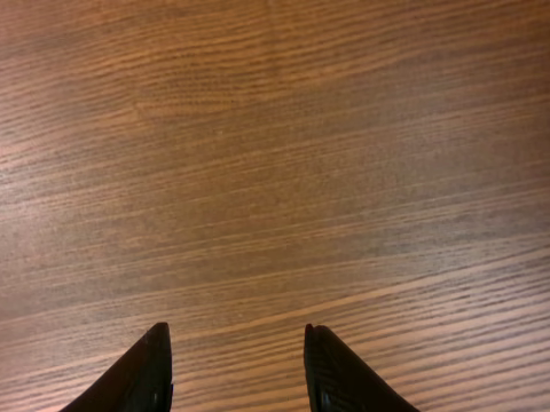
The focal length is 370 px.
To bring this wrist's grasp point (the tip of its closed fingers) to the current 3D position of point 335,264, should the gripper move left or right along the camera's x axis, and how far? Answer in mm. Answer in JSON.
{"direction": "right", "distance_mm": 41}

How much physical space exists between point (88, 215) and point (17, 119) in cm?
6.1

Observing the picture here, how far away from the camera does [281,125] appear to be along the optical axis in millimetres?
196

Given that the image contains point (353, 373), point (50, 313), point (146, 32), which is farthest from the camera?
point (50, 313)

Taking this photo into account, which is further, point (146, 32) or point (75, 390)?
point (75, 390)

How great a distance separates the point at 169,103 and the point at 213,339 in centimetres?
13.5

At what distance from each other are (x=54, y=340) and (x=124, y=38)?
0.173 m

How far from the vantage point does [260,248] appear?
208 mm

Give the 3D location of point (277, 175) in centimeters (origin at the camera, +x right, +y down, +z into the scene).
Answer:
(0.1, -1.6, 20.1)

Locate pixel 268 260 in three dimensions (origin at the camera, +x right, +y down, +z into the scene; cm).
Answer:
(-0.4, 3.1, 21.0)

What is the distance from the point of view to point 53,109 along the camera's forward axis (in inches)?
7.16

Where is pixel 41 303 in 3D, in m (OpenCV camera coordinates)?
(-0.133, 0.056, 0.201)

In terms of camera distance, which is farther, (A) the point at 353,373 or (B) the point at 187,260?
(B) the point at 187,260

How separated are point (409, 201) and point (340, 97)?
0.069 metres

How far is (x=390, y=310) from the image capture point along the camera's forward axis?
0.732ft

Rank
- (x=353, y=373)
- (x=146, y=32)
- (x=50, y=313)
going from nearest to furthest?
(x=353, y=373) < (x=146, y=32) < (x=50, y=313)

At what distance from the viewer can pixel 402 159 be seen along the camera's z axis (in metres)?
0.206

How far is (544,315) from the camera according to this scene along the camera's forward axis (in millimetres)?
234

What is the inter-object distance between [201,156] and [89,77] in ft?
0.225

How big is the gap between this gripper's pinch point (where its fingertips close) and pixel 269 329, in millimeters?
129

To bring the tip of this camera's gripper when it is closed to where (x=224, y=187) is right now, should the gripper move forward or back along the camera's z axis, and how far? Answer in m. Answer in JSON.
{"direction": "forward", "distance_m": 0.105}

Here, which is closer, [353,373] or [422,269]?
[353,373]

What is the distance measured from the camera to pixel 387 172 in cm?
20.7

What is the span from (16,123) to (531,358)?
32.6cm

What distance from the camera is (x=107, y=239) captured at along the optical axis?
7.79 inches

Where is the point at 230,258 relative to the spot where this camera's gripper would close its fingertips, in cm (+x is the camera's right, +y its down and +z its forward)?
(-1.7, -0.5, 11.3)

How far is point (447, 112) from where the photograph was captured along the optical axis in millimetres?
204
